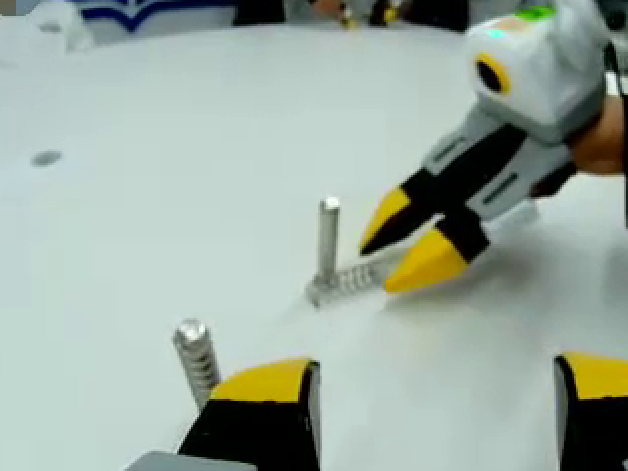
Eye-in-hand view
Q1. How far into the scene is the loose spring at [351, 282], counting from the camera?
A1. 26.6 centimeters

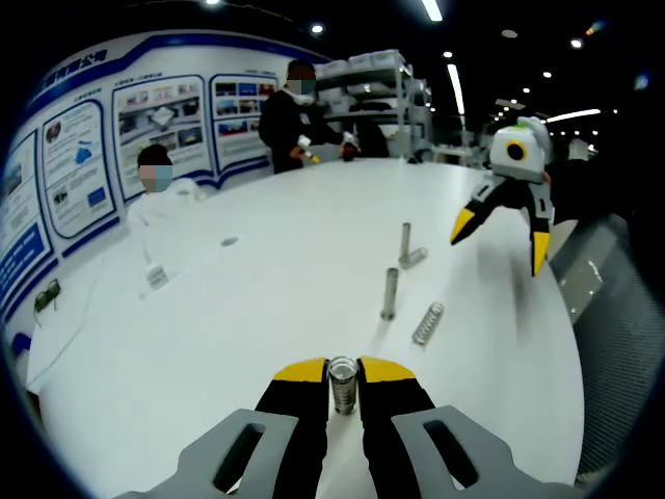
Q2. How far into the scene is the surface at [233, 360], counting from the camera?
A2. 17.7 centimeters

